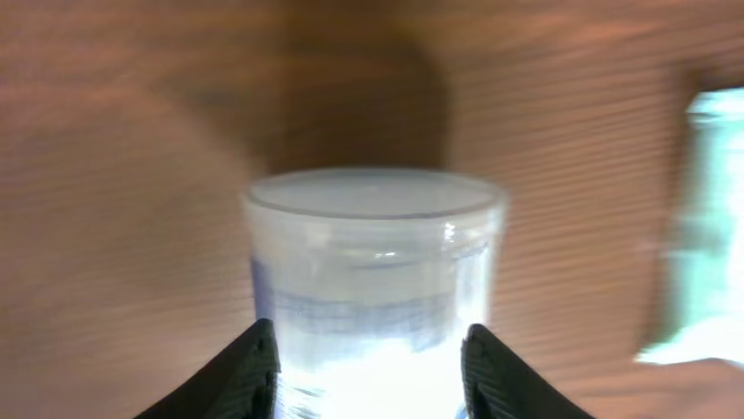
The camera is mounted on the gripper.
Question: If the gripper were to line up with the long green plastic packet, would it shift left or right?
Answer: right

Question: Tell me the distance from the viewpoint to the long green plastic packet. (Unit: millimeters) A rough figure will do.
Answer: 191

